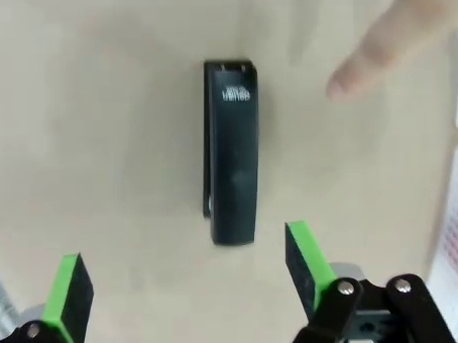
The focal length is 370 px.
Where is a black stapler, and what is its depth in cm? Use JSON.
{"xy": [230, 164], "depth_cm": 21.6}
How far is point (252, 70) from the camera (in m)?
0.212
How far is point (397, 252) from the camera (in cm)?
30.7
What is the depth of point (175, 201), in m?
0.278
